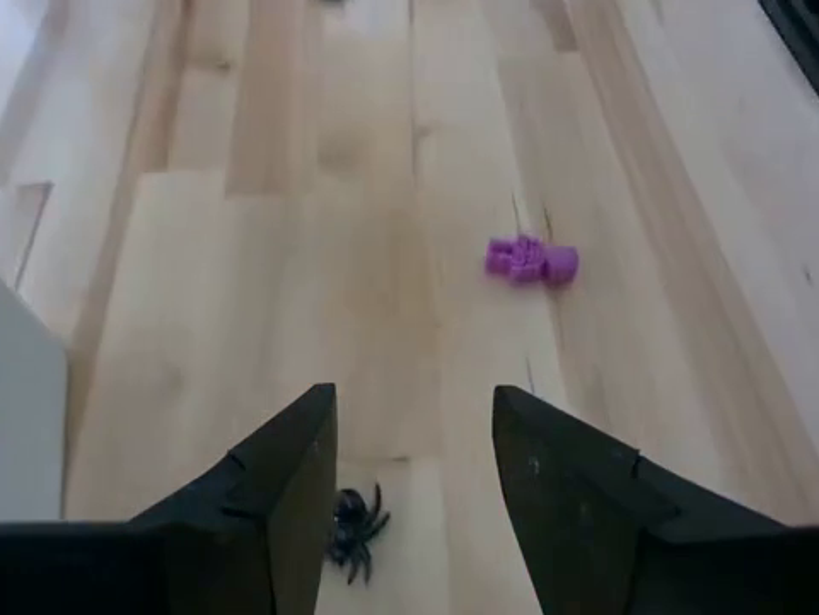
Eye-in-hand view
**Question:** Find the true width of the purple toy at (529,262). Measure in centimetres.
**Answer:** 1.8 centimetres

